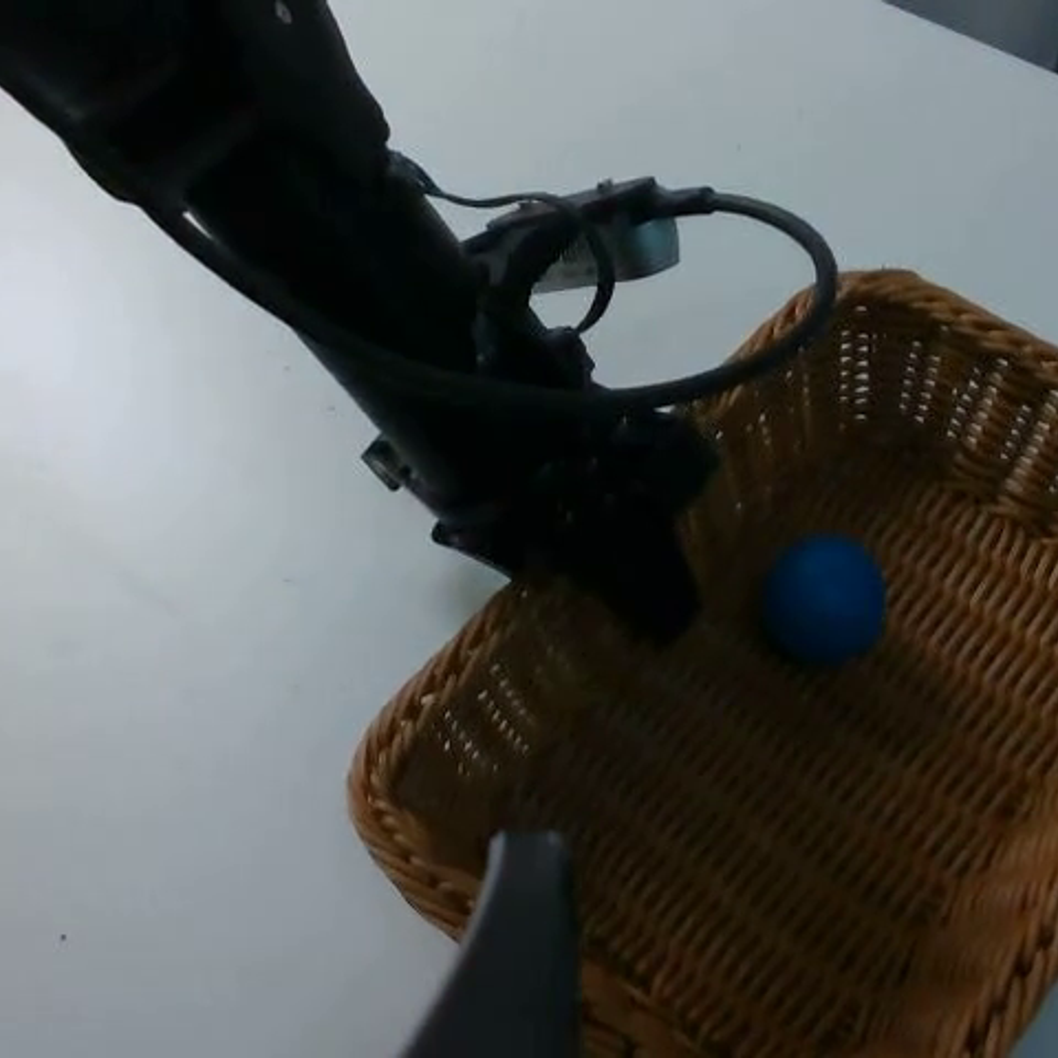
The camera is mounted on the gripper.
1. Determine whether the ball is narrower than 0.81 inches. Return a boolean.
false
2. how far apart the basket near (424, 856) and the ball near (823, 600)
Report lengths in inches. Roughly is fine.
6 inches
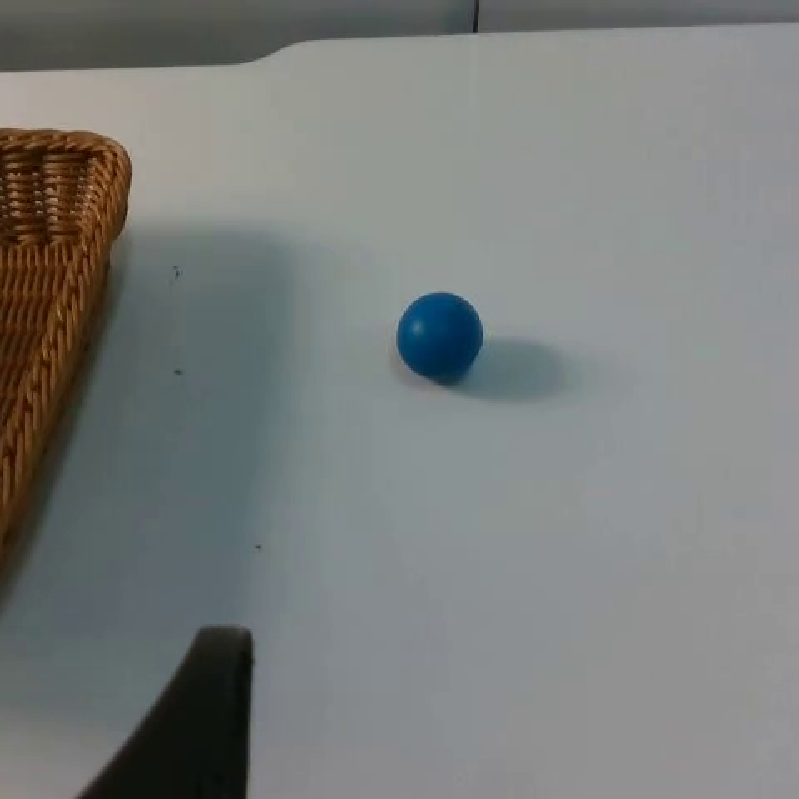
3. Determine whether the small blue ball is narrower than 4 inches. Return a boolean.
true
